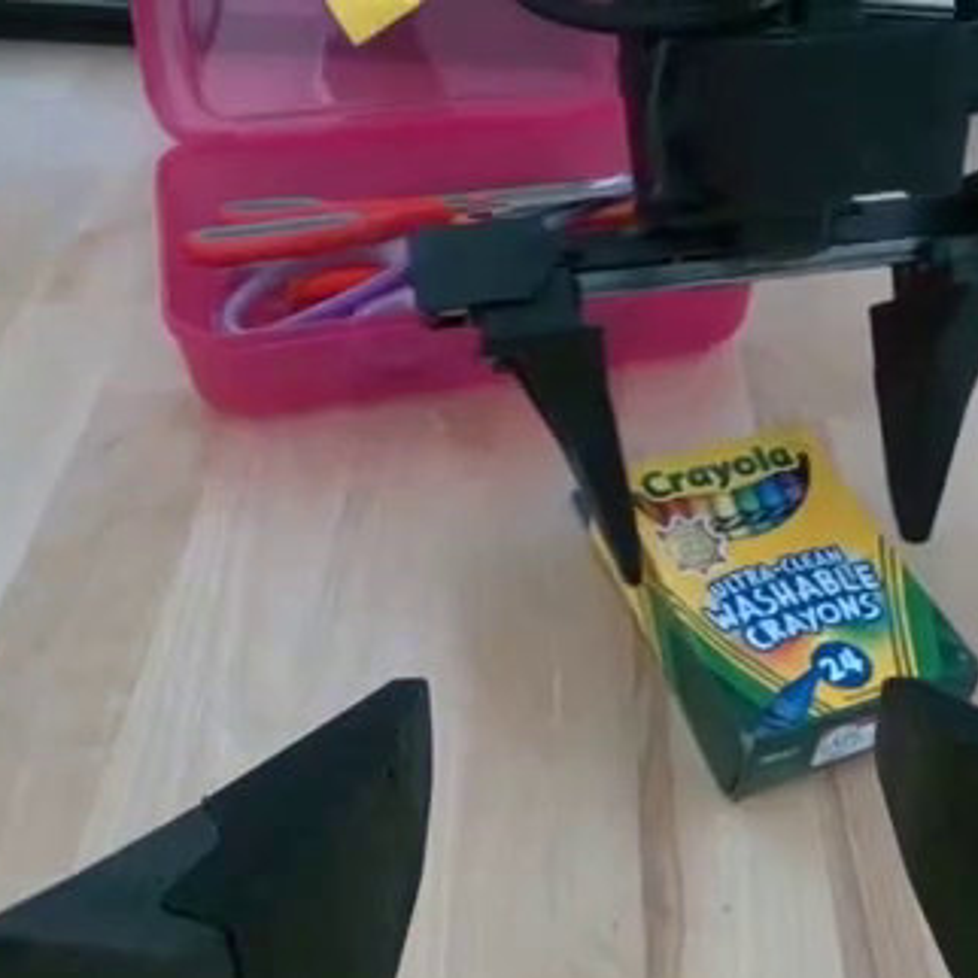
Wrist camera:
Measured left/right from the fingertips, the yellow-green crayon box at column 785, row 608 sits 5 cm right.
Ignoring sideways offset, the yellow-green crayon box is ahead of the fingertips along the gripper's pointing direction by 15 cm.
